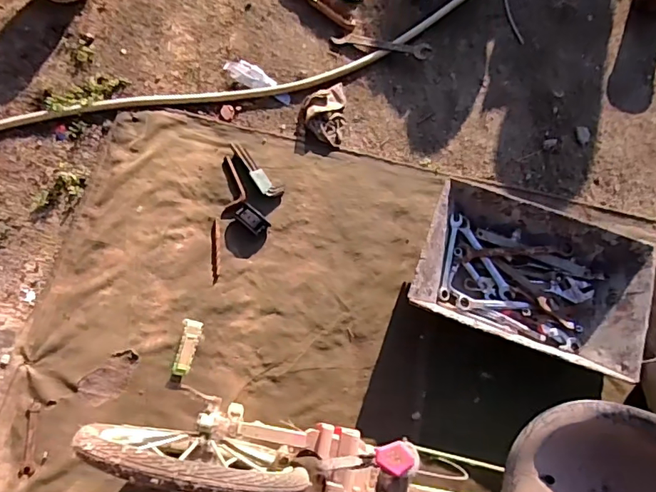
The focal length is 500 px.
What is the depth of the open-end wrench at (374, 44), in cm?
130.2
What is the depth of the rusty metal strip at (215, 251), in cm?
111.2
